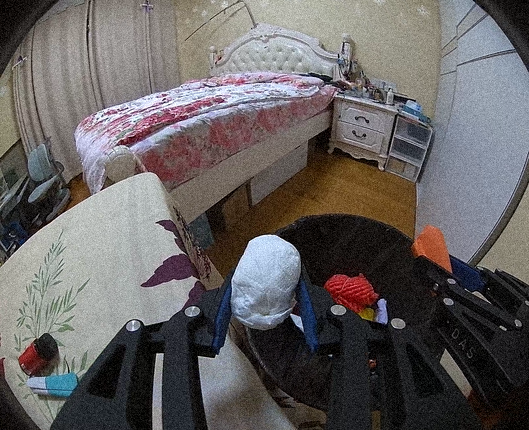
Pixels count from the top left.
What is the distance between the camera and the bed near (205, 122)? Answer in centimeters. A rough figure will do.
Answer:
62 cm
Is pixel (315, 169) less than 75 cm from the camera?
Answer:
No
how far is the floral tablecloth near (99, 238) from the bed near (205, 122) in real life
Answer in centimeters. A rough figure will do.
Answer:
57 cm
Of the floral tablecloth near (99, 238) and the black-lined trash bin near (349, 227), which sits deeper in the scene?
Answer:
The black-lined trash bin
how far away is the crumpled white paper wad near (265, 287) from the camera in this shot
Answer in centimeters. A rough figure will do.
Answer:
9 cm
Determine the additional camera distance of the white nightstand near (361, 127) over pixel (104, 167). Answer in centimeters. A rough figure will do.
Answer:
100 cm
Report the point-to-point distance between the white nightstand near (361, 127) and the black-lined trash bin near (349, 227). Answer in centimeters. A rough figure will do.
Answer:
149 cm
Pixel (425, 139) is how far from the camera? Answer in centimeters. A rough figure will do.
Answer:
114 cm
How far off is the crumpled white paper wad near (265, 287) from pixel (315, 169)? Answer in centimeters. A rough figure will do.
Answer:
152 cm
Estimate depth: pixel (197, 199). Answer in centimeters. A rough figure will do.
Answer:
76 cm
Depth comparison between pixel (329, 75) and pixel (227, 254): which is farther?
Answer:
Pixel (329, 75)
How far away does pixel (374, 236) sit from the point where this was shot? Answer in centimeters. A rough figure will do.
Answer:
28 cm
